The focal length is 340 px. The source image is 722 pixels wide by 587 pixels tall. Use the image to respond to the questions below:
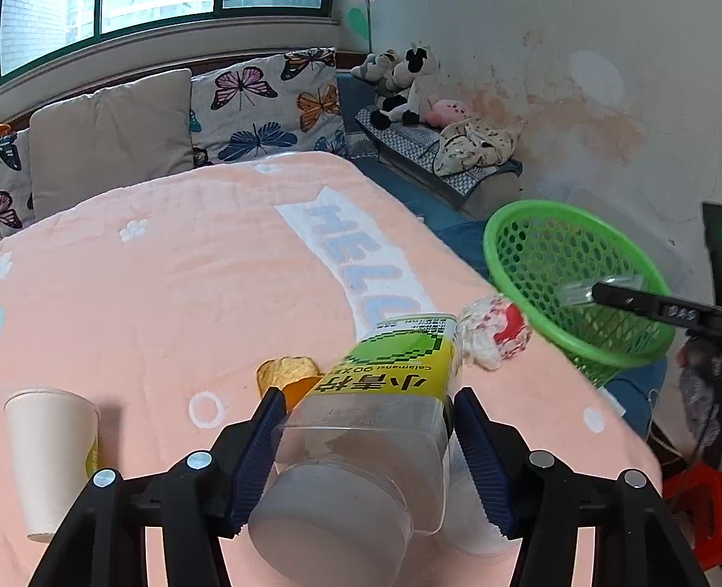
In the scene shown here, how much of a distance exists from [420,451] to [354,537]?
31 millimetres

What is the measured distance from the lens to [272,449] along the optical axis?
0.315 feet

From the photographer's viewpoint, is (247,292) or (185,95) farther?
(185,95)

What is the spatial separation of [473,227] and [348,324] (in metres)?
0.86

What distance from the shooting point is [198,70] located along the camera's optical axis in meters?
0.94

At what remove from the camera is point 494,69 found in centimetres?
97.1

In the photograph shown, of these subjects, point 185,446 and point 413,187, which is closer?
point 185,446

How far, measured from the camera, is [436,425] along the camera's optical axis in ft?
0.31

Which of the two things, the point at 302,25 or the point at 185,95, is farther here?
the point at 302,25

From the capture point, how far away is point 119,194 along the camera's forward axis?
405 mm

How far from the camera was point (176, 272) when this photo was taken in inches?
11.89

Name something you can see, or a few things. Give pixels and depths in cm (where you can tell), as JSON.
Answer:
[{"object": "paper cup", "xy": [49, 456]}, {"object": "clear juice bottle", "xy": [368, 423]}, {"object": "orange scrap", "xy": [288, 376], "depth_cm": 20.6}, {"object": "bench", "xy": [157, 284], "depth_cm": 28.6}, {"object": "crumpled red-and-white wrapper", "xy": [490, 329], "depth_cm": 23.6}]

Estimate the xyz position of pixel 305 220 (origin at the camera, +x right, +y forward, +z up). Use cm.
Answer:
(-6.4, 38.8, 8.4)

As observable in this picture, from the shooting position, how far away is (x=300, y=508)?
0.261ft

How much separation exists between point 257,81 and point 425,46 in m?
0.68

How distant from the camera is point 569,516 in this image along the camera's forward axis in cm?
5.2

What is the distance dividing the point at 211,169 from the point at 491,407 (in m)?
0.48

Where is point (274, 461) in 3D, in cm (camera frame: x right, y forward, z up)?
(-2.8, 9.7, -5.3)
